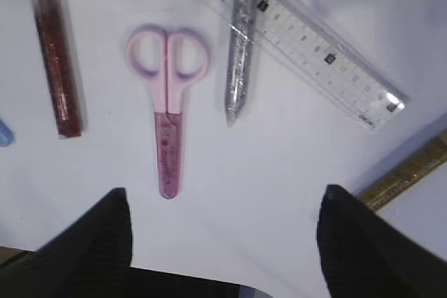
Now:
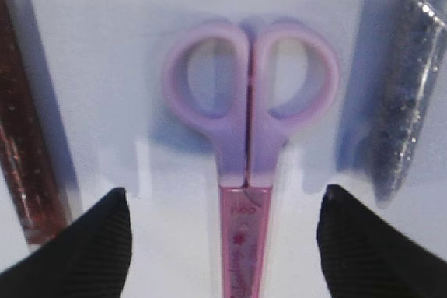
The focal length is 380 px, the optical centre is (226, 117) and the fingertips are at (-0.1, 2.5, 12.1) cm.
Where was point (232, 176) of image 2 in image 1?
[159, 107]
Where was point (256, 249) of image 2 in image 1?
[174, 149]
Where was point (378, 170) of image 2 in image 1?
[227, 106]
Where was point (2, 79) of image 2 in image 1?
[54, 48]
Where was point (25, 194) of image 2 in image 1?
[59, 105]
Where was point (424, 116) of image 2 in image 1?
[247, 77]
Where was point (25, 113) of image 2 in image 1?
[63, 65]
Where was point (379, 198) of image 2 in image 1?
[228, 121]
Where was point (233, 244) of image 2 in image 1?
[161, 146]
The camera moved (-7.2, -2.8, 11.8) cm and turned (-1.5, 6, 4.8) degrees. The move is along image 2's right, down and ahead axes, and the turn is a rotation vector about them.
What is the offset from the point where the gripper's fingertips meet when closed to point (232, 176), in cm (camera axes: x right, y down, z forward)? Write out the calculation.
In image 1: (159, 107)
Lens distortion: small
With the camera's turn undone = (159, 107) rotated by (1.5, -6, -4.8) degrees = (116, 104)
Parallax in x = 116 - 232 = -116 px
Pixels from centre = 116 - 226 = -110 px
Depth = (focal length · move right - pixels from centre · move ahead) / parallax = (380 · (-7.2) - (-110) · 11.8) / (-116) = (-2736 - (-1298)) / (-116) = -1438 / (-116) = 12.4 cm
Right of the camera = (x - centre x) · depth / focal length = (232 - 226) · 12.4 / 380 = 0.2 cm
Down from the camera = (y - centre y) · depth / focal length = (176 - 117) · 12.4 / 380 = 1.9 cm
Offset = (right, down, depth) - fingertips = (0.2, 1.9, 12.4) - (-0.1, 2.5, 12.1) = (0.3, -0.6, 0.3) cm
Between the fingers? maybe
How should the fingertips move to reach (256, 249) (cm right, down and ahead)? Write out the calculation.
In image 1: (174, 149)
Lens distortion: small
With the camera's turn undone = (174, 149) rotated by (1.5, -6, -4.8) degrees = (135, 146)
Parallax in x = 135 - 256 = -121 px
Pixels from centre = 135 - 226 = -91 px
Depth = (focal length · move right - pixels from centre · move ahead) / parallax = (380 · (-7.2) - (-91) · 11.8) / (-121) = (-2736 - (-1073.8)) / (-121) = -1662.2 / (-121) = 13.7 cm
Right of the camera = (x - centre x) · depth / focal length = (256 - 226) · 13.7 / 380 = 1.1 cm
Down from the camera = (y - centre y) · depth / focal length = (249 - 117) · 13.7 / 380 = 4.8 cm
Offset = (right, down, depth) - fingertips = (1.1, 4.8, 13.7) - (-0.1, 2.5, 12.1) = (1.2, 2.3, 1.6) cm
Between the fingers? no
